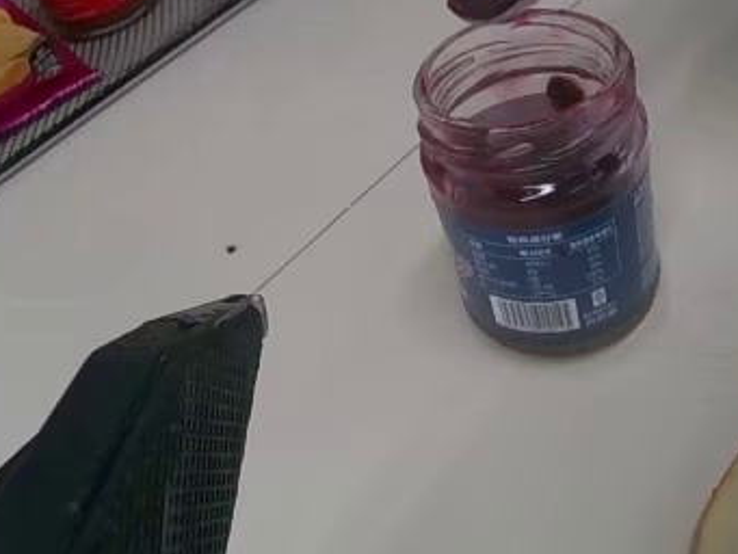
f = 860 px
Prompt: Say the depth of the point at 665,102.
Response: 300 millimeters

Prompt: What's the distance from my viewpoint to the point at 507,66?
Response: 205 millimeters

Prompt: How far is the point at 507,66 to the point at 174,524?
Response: 156 millimeters

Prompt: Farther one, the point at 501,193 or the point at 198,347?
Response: the point at 501,193

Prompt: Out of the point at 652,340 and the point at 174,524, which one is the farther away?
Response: the point at 652,340

